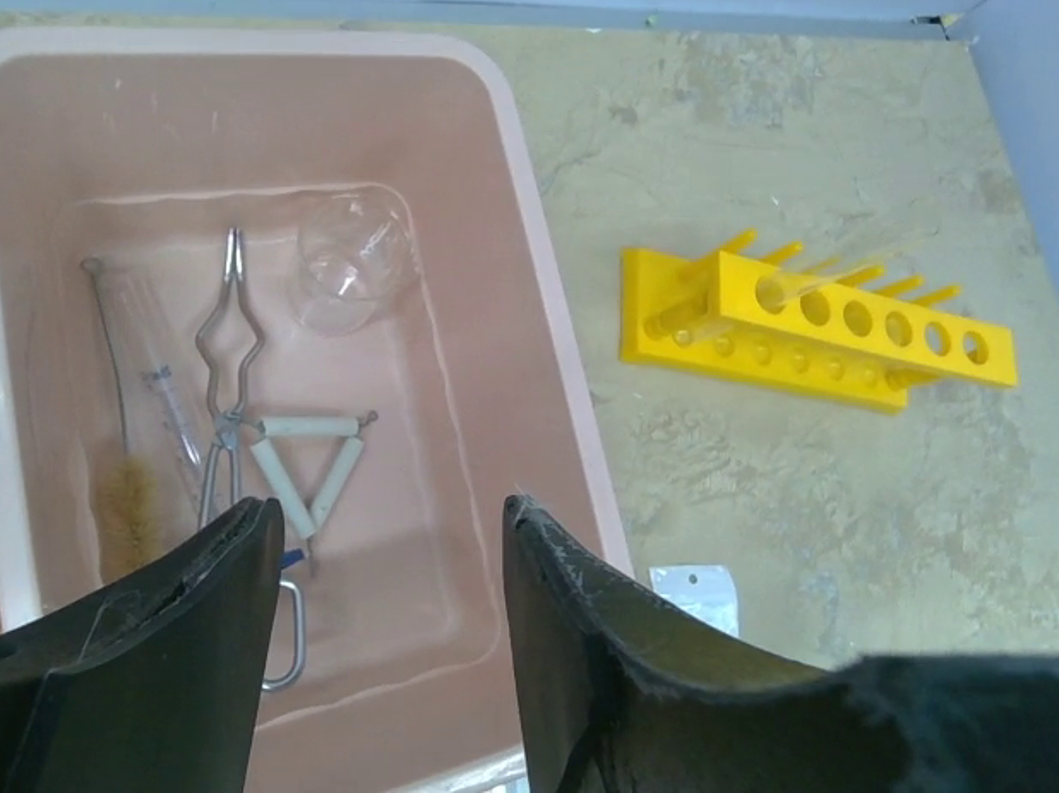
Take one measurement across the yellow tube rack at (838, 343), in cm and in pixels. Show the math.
Actual span ≈ 24.8 cm
Edges: (622, 283), (1013, 358)
Apparent span = √((1013 - 622)² + (358 - 283)²) = 398 px
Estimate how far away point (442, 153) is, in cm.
35.1
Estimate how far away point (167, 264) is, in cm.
39.2
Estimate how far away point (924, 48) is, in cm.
64.8
